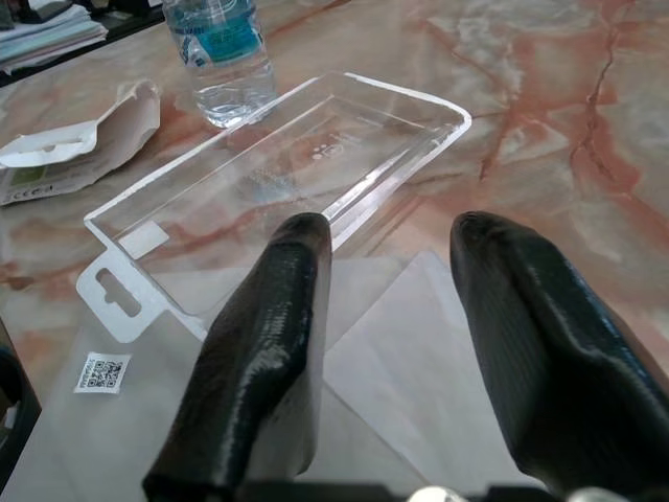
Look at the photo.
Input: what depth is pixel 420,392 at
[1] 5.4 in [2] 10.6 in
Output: [1]
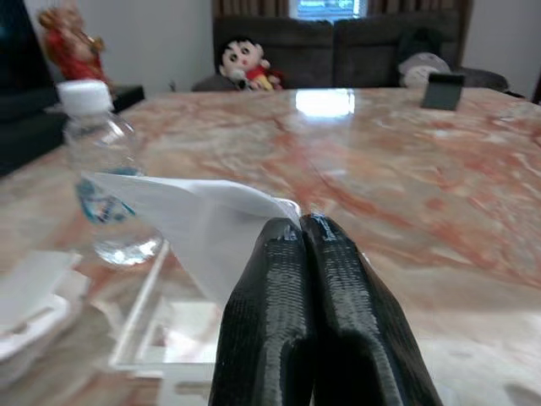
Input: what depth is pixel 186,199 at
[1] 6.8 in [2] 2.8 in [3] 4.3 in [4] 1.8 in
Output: [3]
